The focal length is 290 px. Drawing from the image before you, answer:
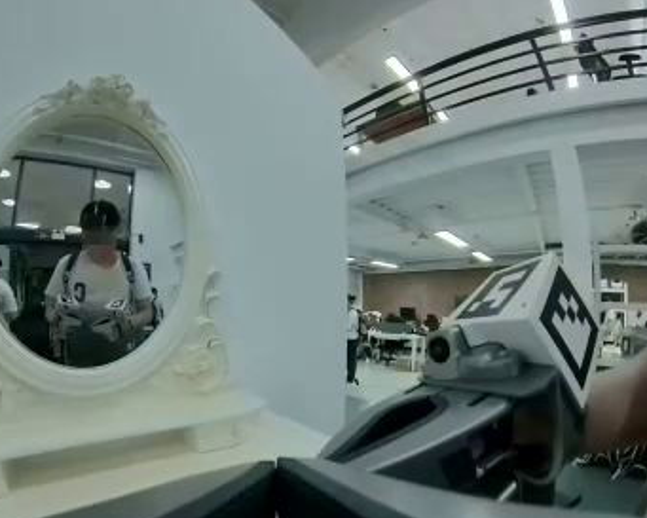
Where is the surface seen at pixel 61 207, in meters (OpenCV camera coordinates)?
(-0.538, -0.137, 0.464)

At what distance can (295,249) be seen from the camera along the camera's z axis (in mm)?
948

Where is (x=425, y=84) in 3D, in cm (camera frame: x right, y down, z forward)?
(121.8, -204.4, 321.2)

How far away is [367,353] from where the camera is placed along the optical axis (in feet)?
17.43

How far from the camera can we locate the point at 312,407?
0.92 m

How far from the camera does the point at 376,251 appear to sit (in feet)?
16.79

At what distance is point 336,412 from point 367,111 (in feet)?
12.36

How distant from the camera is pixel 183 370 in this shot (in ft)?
1.92

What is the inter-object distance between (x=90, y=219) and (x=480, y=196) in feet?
13.32

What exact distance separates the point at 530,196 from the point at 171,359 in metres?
4.08

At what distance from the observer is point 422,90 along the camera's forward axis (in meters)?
3.11

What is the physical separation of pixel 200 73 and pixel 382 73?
500.7 cm

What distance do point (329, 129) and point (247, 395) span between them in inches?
42.01

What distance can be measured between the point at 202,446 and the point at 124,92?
32.32 inches

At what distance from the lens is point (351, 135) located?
368.9 centimetres

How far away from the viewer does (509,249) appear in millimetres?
5446

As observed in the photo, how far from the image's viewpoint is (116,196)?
22.07 inches

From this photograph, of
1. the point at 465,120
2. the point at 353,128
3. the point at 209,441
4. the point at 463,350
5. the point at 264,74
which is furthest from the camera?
the point at 353,128

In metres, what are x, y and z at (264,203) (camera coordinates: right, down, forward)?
(-0.174, -0.170, 0.868)

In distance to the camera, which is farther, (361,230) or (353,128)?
(361,230)

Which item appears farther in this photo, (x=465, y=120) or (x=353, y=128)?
(x=353, y=128)

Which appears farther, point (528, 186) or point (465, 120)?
point (528, 186)

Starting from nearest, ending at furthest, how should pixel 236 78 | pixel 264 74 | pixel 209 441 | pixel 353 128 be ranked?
pixel 209 441 < pixel 236 78 < pixel 264 74 < pixel 353 128
